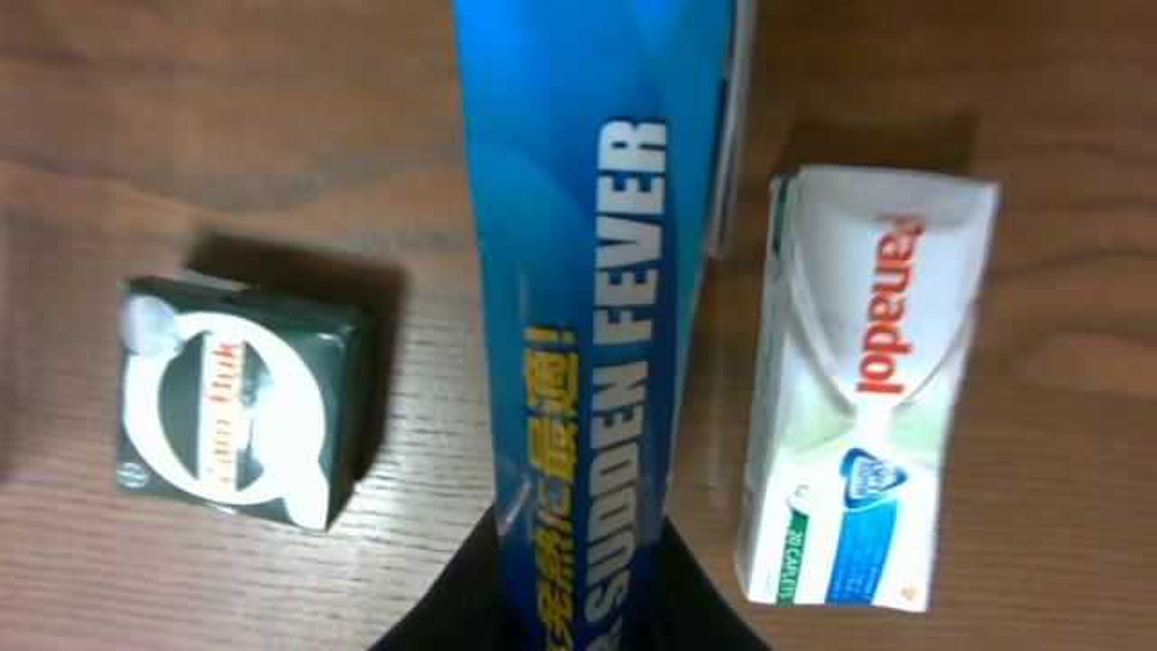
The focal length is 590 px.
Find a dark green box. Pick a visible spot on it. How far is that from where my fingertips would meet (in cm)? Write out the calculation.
Where the fingertips would meet: pixel (572, 538), depth ≈ 9.5 cm
Dark green box: pixel (246, 358), depth ≈ 15.5 cm
Forward = object depth - fingertip depth = 15.5 - 9.5 = 6.0 cm
Right of the fingertips ≈ -8.7 cm
Down from the fingertips ≈ -2.5 cm
Distance = sqrt(forward^2 + right^2 + down^2) = sqrt(6.0^2 + (-8.7)^2 + (-2.5)^2) = 10.9 cm
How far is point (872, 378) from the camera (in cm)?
14.8
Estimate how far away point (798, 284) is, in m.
0.148
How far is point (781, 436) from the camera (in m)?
0.156
